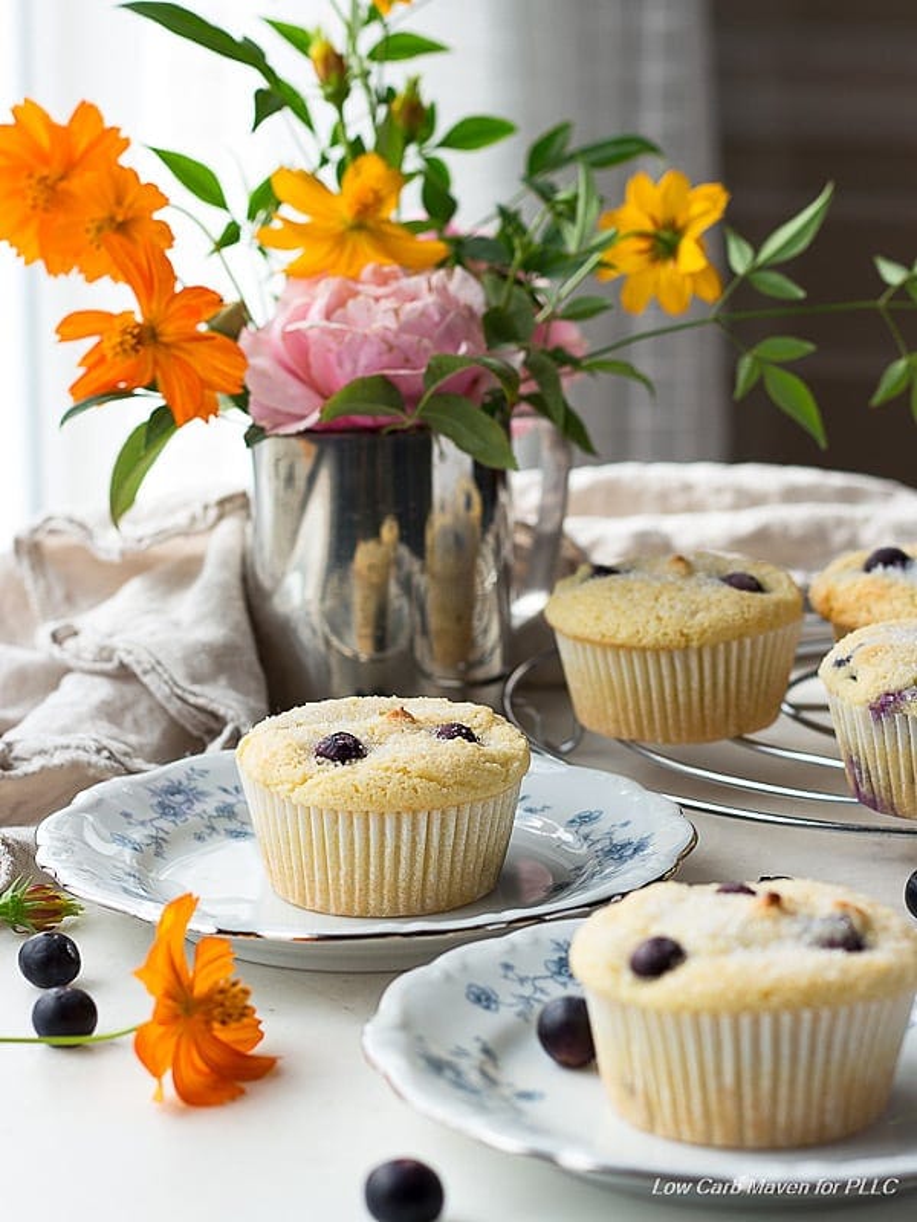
Prompt: Please estimate how far the white paper muffin liner at (381,853) lies from the white china plate at (239,898).
a. 47 millimeters
b. 5 millimeters
c. 22 millimeters
d. 10 millimeters
Response: a. 47 millimeters

Prompt: Please estimate how far the orange cosmos flower at (197,1015) lies from the baked muffin top at (385,752).
a. 109 millimeters
b. 221 millimeters
Response: a. 109 millimeters

Prompt: Please estimate how far the blueberry muffin at (382,801) lies from the pink peony at (361,341).
a. 471 millimeters
b. 289 millimeters
c. 178 millimeters
Response: c. 178 millimeters

Prompt: How big is the white china plate at (239,898) along its longest side?
a. 97 millimeters
b. 56 millimeters
c. 171 millimeters
Response: c. 171 millimeters

